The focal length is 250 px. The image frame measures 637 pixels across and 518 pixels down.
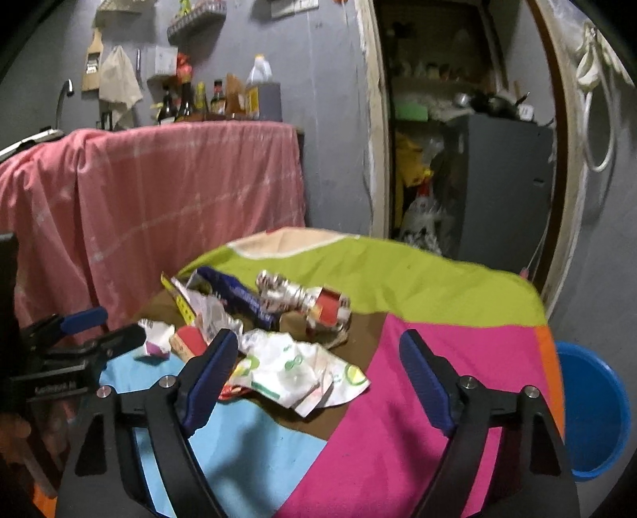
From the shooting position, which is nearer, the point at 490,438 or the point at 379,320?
the point at 490,438

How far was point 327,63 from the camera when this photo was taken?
55.6 cm

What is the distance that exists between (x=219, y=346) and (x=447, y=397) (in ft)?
0.293

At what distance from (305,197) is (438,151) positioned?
4.083 feet

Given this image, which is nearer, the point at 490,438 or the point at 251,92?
the point at 490,438

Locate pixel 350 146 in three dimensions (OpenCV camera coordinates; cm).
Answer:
(10.5, -35.5, 66.9)

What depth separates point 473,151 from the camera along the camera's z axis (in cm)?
78.9

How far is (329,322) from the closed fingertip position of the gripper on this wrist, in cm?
7.7

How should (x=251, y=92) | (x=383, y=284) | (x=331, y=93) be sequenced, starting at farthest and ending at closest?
(x=331, y=93)
(x=251, y=92)
(x=383, y=284)

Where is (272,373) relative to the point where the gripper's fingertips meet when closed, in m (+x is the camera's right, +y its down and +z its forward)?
(-0.030, 0.034, 0.019)

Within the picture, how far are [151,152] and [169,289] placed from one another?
0.206m

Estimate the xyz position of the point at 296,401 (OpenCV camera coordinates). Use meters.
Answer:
(-0.012, 0.085, 0.136)

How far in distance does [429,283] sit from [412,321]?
7.6 centimetres

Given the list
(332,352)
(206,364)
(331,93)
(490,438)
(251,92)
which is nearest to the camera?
(206,364)

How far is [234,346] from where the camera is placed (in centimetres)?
10.7

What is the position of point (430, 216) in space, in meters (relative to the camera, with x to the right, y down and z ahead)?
(0.752, -0.325, 1.468)

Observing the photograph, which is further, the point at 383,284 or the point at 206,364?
the point at 383,284

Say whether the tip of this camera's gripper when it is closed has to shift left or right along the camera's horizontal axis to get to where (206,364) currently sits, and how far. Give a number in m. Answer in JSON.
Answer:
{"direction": "left", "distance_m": 0.042}

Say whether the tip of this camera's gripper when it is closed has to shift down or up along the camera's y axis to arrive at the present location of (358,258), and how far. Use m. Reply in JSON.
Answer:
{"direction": "up", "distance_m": 0.047}

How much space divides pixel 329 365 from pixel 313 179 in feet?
2.239

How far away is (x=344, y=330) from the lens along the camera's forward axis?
8.69 inches

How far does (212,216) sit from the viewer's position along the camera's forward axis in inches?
15.75

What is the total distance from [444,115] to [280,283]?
184.2cm

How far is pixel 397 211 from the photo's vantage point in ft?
5.174

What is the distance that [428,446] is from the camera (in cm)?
11.3

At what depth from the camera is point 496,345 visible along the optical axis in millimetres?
171

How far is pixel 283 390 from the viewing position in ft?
0.453
